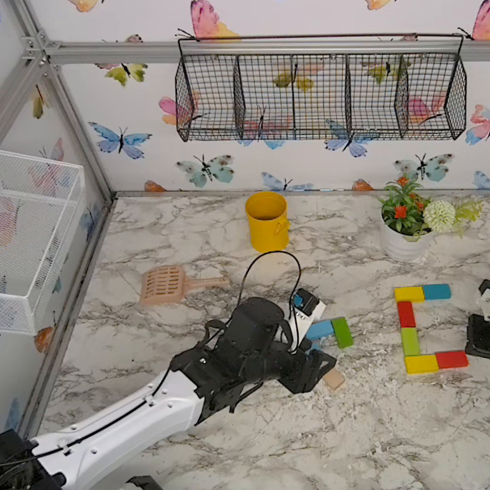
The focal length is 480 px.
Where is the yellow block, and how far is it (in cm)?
(415, 365), 93.1 cm
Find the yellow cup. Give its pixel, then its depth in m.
(267, 215), 1.043 m
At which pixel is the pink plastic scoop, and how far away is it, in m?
(161, 284), 1.037 m
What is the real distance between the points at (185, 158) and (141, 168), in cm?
11.9
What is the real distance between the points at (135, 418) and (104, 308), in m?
0.575
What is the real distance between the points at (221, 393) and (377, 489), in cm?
38.4
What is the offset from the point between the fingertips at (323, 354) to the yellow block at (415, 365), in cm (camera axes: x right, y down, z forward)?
18.2, 5.0, 12.0
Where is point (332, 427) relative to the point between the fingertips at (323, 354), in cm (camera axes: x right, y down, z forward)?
1.7, 14.5, 5.5
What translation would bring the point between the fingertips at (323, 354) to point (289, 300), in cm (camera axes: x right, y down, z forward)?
-5.3, -10.6, -11.0
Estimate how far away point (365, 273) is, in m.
1.084
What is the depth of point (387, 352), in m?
0.958
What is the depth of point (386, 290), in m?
1.047
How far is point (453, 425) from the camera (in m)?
0.868
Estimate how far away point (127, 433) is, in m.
0.494
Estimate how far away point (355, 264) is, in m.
1.094
